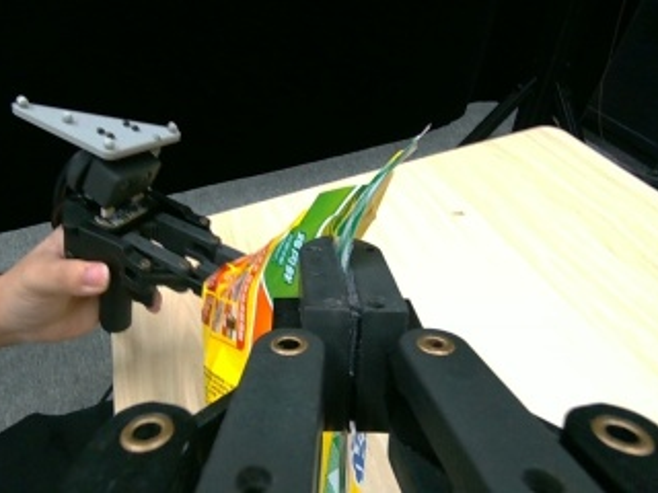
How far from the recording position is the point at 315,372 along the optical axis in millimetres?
65

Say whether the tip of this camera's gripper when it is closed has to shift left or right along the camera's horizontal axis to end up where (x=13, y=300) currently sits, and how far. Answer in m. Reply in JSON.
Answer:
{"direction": "left", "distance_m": 0.218}

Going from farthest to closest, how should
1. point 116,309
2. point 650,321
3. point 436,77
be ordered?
point 436,77
point 650,321
point 116,309

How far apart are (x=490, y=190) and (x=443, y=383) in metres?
0.504

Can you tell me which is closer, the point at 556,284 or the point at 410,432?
the point at 410,432

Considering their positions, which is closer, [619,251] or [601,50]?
[619,251]

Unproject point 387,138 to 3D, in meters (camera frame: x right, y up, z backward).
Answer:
(0.190, 0.357, -1.494)

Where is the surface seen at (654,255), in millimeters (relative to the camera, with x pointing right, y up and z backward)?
(314, -9, -453)

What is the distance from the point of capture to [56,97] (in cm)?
101.0

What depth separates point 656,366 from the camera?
0.371 metres

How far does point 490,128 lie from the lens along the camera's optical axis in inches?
56.72

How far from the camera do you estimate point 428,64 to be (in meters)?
1.363

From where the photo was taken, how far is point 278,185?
4.702 feet

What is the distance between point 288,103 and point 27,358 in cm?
96.9

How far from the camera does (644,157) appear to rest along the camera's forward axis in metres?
1.474

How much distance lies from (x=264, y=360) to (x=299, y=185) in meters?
1.382

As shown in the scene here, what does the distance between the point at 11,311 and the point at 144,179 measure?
138 millimetres

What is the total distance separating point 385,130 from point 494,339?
3.849 feet

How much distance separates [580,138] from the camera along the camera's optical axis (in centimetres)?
140.3

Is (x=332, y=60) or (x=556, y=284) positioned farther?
(x=332, y=60)

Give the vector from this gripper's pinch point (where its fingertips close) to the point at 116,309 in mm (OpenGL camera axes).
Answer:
(-161, -41, -212)

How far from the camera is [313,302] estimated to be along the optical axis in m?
0.082

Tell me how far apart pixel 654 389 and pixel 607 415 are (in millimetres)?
374

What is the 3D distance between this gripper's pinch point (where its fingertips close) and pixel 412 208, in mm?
412

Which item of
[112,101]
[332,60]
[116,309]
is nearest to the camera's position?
[116,309]

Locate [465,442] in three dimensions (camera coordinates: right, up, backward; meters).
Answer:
(0.016, -0.023, -0.054)

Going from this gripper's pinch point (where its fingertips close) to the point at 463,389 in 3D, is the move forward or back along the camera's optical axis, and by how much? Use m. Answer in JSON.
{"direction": "back", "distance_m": 0.050}
